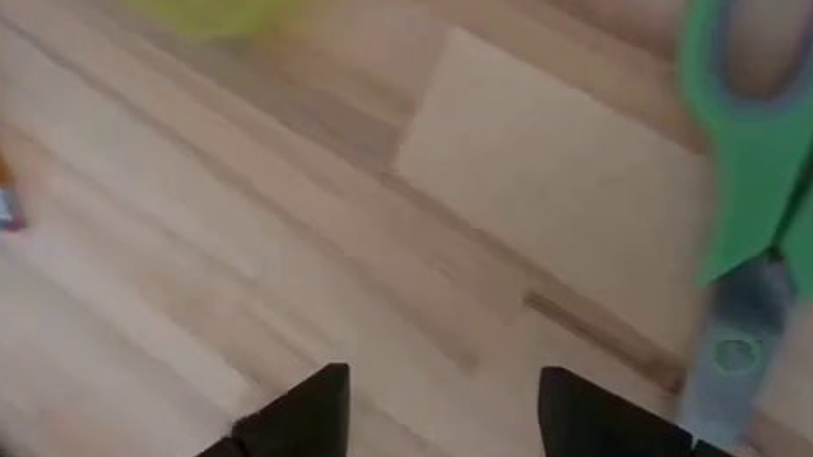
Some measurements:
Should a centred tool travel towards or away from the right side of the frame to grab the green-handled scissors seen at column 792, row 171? Towards
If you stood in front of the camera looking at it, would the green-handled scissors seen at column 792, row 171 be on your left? Yes
